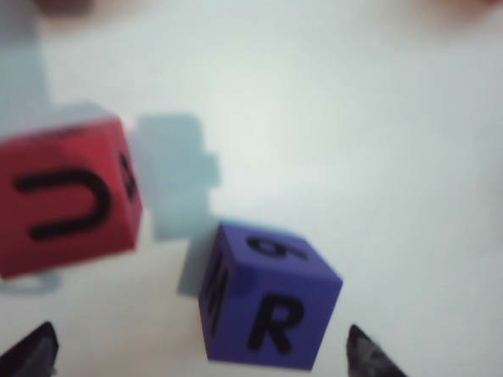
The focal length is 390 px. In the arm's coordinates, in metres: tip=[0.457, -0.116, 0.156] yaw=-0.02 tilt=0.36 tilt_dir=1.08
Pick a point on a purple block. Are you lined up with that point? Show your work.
Purple block: pixel (268, 293)
Spot straight below the gripper: (183, 213)
Offset right in the picture ≈ 0.033 m
Offset up in the picture ≈ -0.020 m
Picture right, in the arm's axes = (cos(yaw), sin(yaw)) = (cos(-0.02), sin(-0.02)) = (1.000, -0.020)
Picture up, in the arm's axes = (-sin(yaw), cos(yaw)) = (0.020, 1.000)
Move = offset right × picture right + offset up × picture up = 0.033 × (1.000, -0.020) + (-0.020) × (0.020, 1.000) = (0.033, -0.021) m
Goal = tip + move = (0.457, -0.116) + (0.033, -0.021) = (0.490, -0.137) m
Length of the move = √(0.033² + (-0.021)²) = 0.039 m
Lined up (within 0.02 m)? 0.039 ≥ 0.02, so no
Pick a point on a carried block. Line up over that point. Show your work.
Carried block: pixel (54, 194)
Spot straight below the gripper: (183, 213)
Offset right in the picture ≈ -0.048 m
Offset up in the picture ≈ 0.023 m
Picture right, in the arm's axes = (cos(yaw), sin(yaw)) = (cos(-0.02), sin(-0.02)) = (1.000, -0.020)
Picture up, in the arm's axes = (-sin(yaw), cos(yaw)) = (0.020, 1.000)
Move = offset right × picture right + offset up × picture up = -0.048 × (1.000, -0.020) + 0.023 × (0.020, 1.000) = (-0.048, 0.024) m
Goal = tip + move = (0.457, -0.116) + (-0.048, 0.024) = (0.409, -0.092) m
Length of the move = √((-0.048)² + 0.024²) = 0.054 m
Lined up to begin with (within 0.02 m)? 0.054 ≥ 0.02, so no
